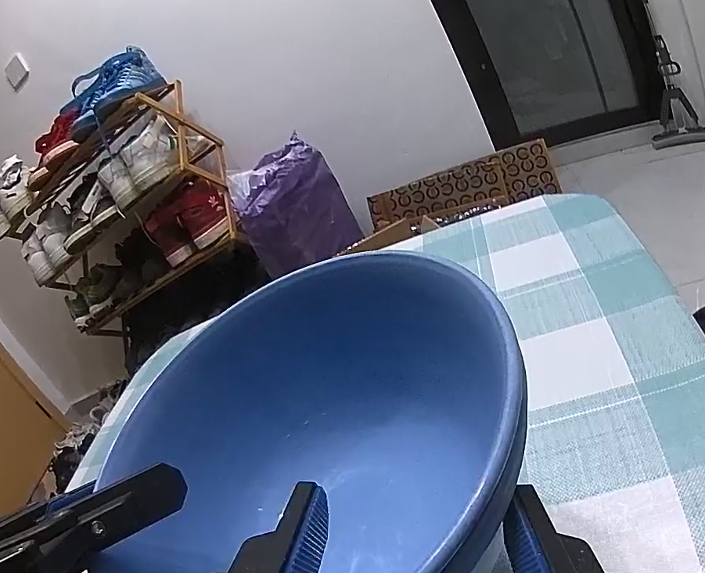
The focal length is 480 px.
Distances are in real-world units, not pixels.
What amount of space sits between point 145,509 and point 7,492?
2185mm

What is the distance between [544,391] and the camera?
28.5 centimetres

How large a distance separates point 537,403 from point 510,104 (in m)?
1.734

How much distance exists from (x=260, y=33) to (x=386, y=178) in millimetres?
531

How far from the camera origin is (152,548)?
0.519 feet

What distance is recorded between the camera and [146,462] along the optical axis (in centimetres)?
18.7

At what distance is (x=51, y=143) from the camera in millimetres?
1118

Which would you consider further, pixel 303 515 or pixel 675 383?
pixel 675 383

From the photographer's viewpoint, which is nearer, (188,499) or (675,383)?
(188,499)

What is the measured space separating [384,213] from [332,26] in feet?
1.715

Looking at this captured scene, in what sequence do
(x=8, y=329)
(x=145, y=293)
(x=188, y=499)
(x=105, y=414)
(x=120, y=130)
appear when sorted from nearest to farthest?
(x=188, y=499), (x=120, y=130), (x=145, y=293), (x=105, y=414), (x=8, y=329)

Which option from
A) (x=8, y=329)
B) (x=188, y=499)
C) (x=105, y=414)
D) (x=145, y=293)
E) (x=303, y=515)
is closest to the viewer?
(x=303, y=515)

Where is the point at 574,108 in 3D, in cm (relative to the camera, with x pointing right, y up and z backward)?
(84.6, 75.0, -168.6)

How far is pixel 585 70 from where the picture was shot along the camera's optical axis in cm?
159.2

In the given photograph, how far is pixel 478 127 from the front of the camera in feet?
3.851

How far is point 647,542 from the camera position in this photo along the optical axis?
16.8cm

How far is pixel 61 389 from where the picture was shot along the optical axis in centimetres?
202.2

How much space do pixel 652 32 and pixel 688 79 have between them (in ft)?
0.796

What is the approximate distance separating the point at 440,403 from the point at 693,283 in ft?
3.388

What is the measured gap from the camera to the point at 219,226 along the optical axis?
3.799 feet

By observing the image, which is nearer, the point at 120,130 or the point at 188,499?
the point at 188,499

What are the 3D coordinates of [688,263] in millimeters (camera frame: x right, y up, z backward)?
(803, 93, -964)

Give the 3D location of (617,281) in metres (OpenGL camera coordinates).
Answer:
(0.208, 0.011, -0.341)
